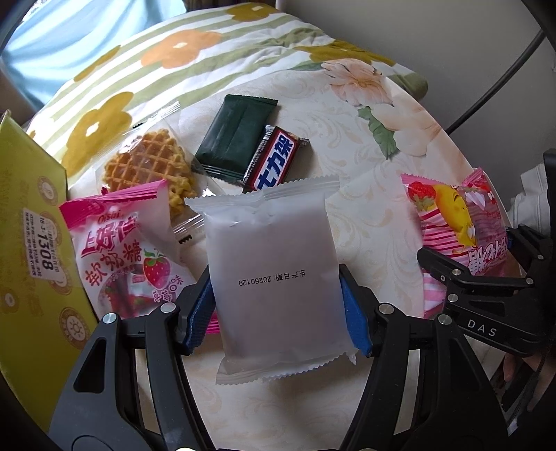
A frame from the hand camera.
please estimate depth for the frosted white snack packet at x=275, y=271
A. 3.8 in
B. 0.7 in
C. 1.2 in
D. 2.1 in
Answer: A
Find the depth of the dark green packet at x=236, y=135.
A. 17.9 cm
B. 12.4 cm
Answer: A
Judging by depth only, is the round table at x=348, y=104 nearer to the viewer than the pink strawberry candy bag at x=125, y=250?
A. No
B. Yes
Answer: A
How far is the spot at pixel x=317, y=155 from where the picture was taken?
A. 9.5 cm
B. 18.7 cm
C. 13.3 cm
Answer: B
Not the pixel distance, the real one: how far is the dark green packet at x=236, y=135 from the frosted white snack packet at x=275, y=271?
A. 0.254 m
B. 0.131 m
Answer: B
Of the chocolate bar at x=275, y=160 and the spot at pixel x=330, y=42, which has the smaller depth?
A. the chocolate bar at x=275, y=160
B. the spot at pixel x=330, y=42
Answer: A
